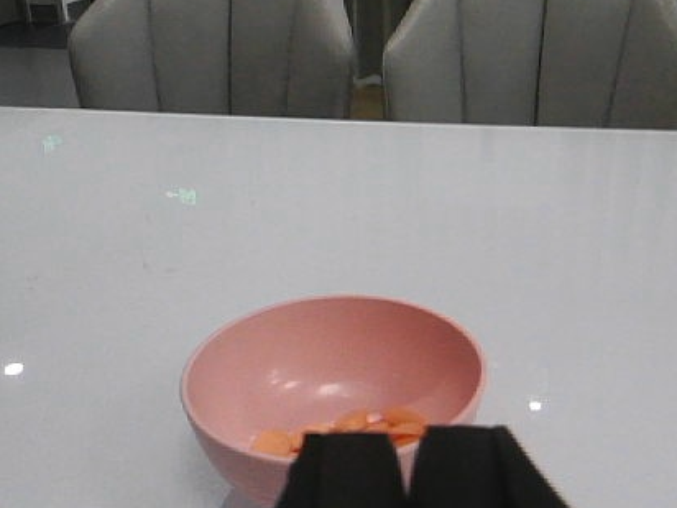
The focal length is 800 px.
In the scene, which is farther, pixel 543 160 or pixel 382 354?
pixel 543 160

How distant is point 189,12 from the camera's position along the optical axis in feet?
4.536

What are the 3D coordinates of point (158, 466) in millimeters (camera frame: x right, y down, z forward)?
(-87, 103, 398)

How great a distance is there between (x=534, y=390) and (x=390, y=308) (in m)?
0.093

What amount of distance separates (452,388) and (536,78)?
98.5 cm

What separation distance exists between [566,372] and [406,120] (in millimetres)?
837

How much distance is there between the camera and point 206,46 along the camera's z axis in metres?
1.395

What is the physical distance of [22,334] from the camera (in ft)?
1.694

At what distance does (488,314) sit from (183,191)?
1.111 feet

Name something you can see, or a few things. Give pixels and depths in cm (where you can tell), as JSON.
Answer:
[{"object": "salmon-pink round bowl", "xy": [334, 387], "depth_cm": 42.8}, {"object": "orange-pink ham slices", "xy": [344, 428]}]

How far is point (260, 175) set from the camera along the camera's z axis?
2.525 ft

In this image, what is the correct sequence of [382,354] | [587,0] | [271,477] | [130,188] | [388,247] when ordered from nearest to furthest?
1. [271,477]
2. [382,354]
3. [388,247]
4. [130,188]
5. [587,0]

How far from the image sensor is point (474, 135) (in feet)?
2.808

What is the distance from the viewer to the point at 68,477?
39.4 centimetres

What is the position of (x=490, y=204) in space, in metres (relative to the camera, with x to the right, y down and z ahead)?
(0.130, -0.042, 0.679)

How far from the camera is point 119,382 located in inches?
18.29

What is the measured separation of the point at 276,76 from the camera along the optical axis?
1.361 meters

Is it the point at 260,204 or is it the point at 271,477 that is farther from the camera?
the point at 260,204
